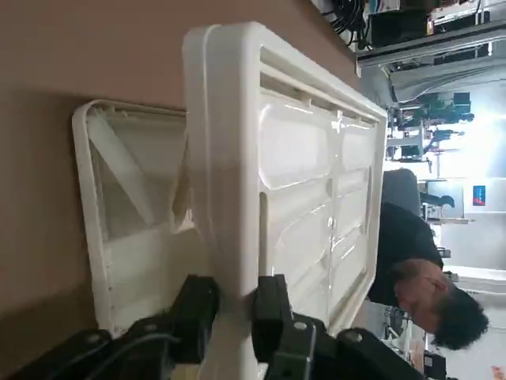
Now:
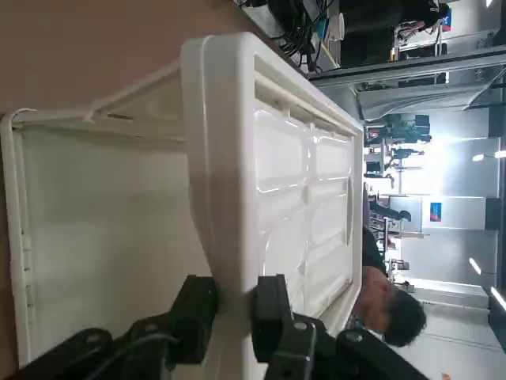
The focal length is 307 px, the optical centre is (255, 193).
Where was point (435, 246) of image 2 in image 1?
[479, 232]
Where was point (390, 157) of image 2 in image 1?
[429, 140]
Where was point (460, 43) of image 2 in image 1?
[504, 9]
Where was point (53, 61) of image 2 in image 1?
[120, 41]
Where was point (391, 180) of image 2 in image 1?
[429, 164]
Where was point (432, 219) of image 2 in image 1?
[475, 204]
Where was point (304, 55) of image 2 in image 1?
[355, 32]
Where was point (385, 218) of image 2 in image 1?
[424, 205]
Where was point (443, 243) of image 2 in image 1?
[488, 228]
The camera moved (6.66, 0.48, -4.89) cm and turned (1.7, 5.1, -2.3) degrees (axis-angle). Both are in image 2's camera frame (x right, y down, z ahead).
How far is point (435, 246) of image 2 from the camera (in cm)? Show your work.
Same point in image 1: (479, 232)
Lens distortion: small
With the camera's turn undone = (479, 232) rotated by (-1.7, -5.1, 2.3) degrees = (439, 247)
Parallax in x = 439 - 435 = 4 px, too small to triangulate
Estimated depth ≈ 614.8 cm
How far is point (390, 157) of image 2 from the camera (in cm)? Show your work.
Same point in image 1: (429, 140)
Lens distortion: small
With the camera's turn undone = (429, 140) rotated by (-1.7, -5.1, 2.3) degrees = (396, 158)
Parallax in x = 396 - 390 = 6 px, too small to triangulate
Estimated depth ≈ 627.2 cm
